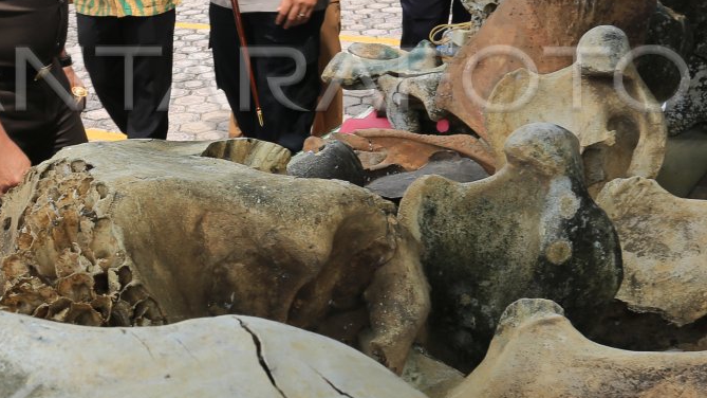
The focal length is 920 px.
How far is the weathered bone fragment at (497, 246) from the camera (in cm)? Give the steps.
Endpoints: (518, 128), (586, 332)
Physical size ≈ 27.4 cm
Size in the image = √((586 - 518)² + (332 - 128)²) = 215 px
Distance = focal length · physical size / size in the image = 920 · 27.4 / 215 = 117.2 cm
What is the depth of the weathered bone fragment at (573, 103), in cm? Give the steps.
Endpoints: (494, 149), (640, 75)
Physical size ≈ 27.0 cm
Size in the image = √((640 - 494)² + (149 - 75)²) = 164 px
Distance = focal length · physical size / size in the image = 920 · 27.0 / 164 = 151.5 cm
